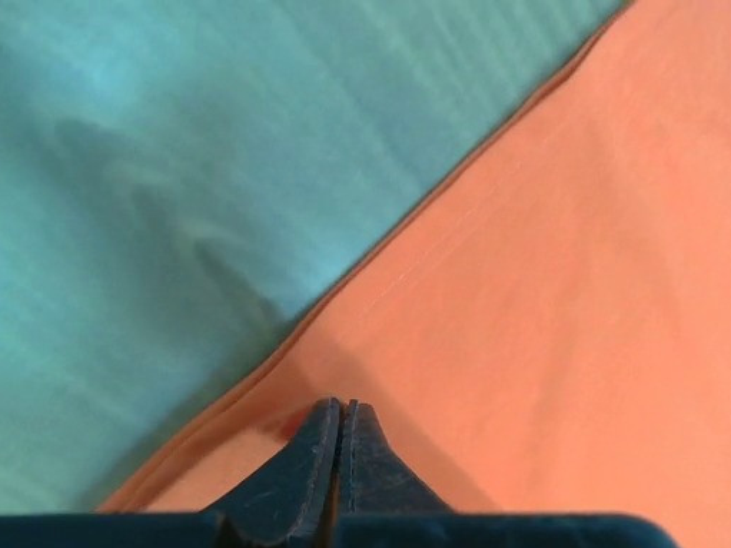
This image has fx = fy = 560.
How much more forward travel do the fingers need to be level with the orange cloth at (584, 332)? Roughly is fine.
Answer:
Around 0.06 m to go.
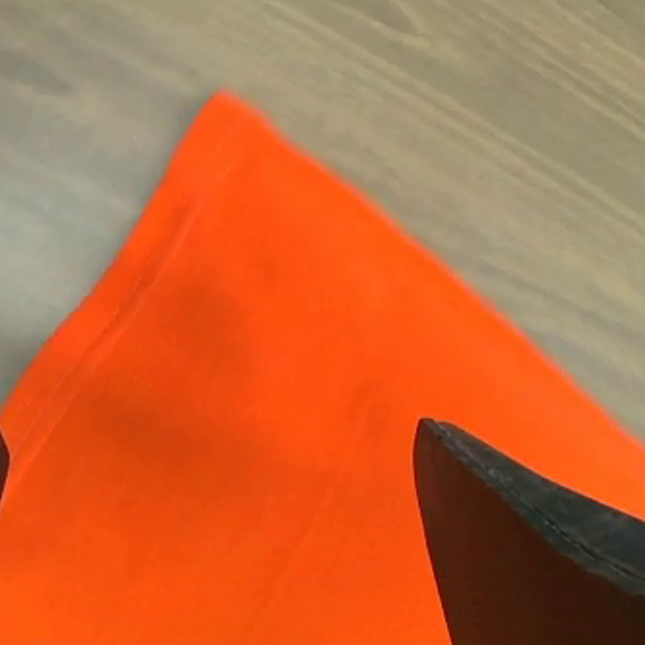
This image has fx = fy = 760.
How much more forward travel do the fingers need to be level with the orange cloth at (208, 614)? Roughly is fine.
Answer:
Around 0.01 m to go.
